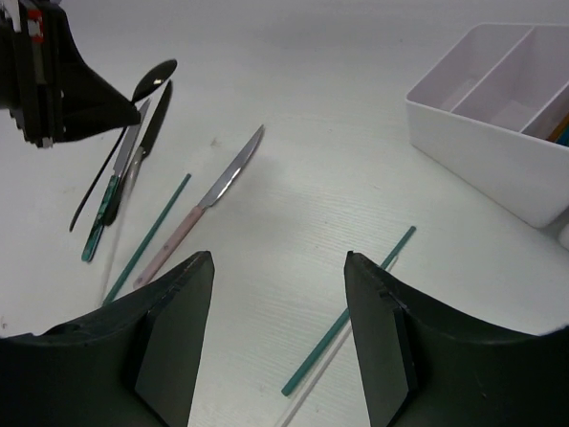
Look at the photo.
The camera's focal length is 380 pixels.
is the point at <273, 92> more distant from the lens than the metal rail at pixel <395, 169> No metal rail in view, so I can't say.
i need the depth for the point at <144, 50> 55.9 centimetres
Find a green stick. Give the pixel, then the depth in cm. <329, 339>, 33.4 centimetres
